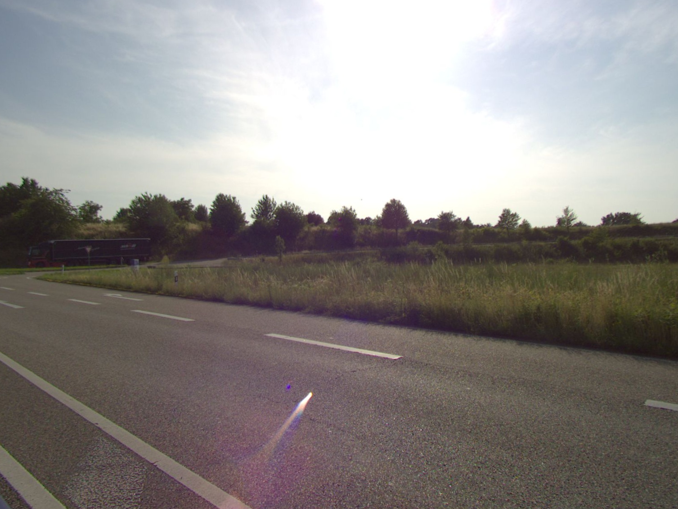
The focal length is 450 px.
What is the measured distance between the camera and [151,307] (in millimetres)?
14074

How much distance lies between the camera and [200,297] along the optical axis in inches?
674

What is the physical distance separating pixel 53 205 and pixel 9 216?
1486 centimetres

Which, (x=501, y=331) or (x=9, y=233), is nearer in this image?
(x=501, y=331)

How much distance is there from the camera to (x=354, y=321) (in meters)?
11.1

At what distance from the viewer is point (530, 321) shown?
8800 mm

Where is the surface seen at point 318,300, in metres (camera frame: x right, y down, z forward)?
(-0.62, 1.33, 13.41)

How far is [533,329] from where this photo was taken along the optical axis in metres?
8.50

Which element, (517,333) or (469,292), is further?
(469,292)

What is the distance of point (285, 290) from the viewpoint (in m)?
14.4

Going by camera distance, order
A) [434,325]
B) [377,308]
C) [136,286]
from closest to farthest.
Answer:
[434,325], [377,308], [136,286]

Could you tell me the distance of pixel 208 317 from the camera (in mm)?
11561

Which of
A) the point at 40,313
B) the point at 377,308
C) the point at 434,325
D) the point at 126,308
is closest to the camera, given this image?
the point at 434,325

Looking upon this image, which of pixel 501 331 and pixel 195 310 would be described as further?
pixel 195 310

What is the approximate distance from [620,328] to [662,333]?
0.59m

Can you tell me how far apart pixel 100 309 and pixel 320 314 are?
6894mm

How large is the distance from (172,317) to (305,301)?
3.79m

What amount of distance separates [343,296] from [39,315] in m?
8.36

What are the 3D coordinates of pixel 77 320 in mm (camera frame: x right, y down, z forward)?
(-6377, 1559, 10728)

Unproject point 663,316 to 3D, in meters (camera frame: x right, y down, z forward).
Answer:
(5.19, 0.97, 7.38)

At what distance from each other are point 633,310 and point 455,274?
211 inches

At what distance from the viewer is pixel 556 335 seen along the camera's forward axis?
27.0 feet

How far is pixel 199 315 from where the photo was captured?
12.1m
